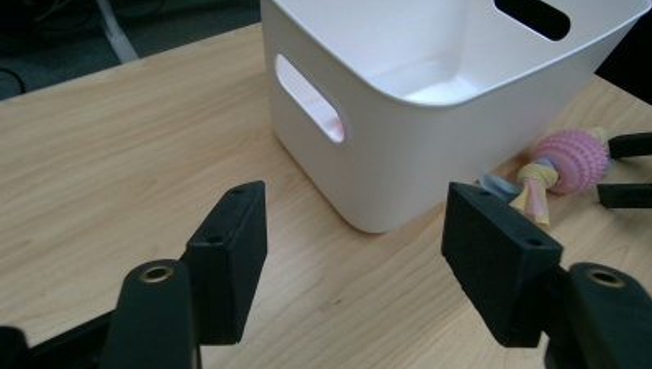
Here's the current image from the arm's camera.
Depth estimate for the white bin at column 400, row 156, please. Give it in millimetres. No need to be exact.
Approximately 202 millimetres.
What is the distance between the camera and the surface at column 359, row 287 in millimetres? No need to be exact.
Approximately 268 millimetres.
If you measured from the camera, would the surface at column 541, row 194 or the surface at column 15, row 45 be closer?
The surface at column 541, row 194.
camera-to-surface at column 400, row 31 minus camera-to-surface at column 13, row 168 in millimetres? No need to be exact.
Approximately 87 millimetres.
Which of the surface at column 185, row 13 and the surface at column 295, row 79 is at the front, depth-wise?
The surface at column 295, row 79.
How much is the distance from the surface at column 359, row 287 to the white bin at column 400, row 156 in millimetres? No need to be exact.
Approximately 116 millimetres.
